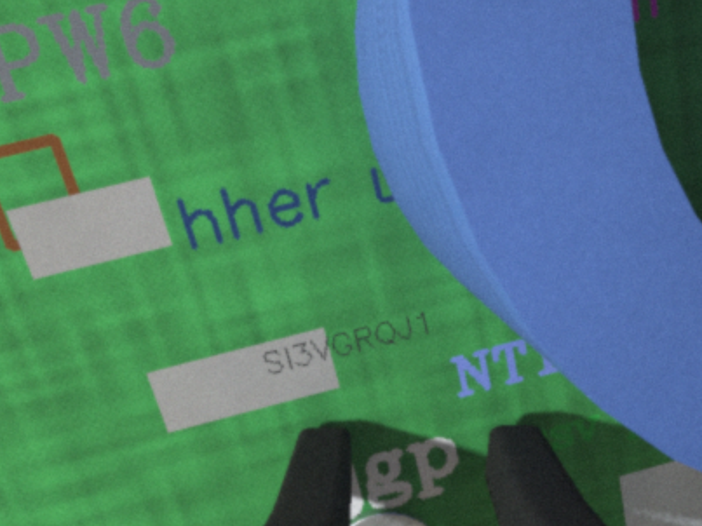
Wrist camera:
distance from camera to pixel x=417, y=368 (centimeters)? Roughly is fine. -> 9 cm
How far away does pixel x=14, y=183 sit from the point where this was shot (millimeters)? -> 84 mm
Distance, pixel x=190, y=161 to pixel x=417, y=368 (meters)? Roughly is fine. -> 0.05 m
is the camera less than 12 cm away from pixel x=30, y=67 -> yes
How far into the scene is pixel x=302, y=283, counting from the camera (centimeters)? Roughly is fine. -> 9 cm
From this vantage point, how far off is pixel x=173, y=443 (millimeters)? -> 95 mm
